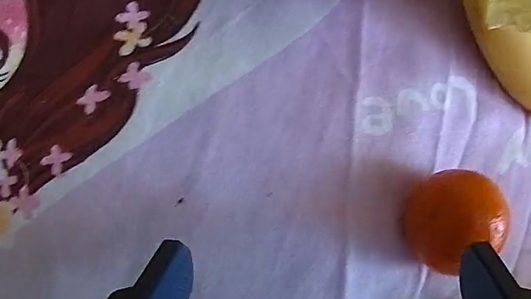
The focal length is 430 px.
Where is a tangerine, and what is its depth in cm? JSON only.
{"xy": [456, 219], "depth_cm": 13.3}
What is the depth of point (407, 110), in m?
0.163
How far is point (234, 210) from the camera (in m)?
0.139
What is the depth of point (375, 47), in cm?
16.5
